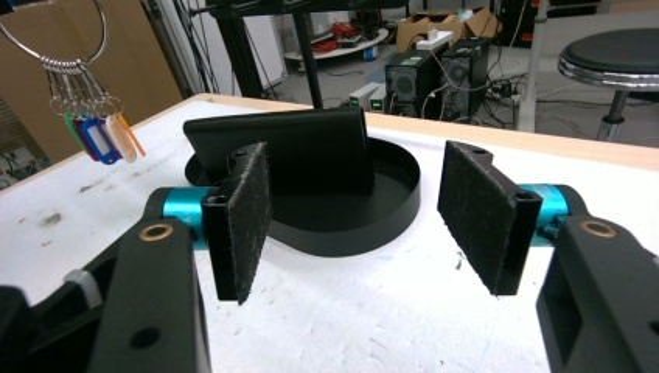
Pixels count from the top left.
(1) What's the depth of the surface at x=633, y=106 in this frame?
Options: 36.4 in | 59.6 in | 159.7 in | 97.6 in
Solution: 59.6 in
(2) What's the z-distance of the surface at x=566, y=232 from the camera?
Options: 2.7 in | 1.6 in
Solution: 2.7 in
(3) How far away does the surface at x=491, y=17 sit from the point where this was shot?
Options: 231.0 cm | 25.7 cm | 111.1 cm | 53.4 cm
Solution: 231.0 cm
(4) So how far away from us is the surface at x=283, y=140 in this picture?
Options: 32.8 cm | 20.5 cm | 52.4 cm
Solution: 32.8 cm
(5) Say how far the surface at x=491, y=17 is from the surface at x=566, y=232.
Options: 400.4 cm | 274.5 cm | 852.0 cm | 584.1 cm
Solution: 274.5 cm
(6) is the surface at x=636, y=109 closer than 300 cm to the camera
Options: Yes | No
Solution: Yes
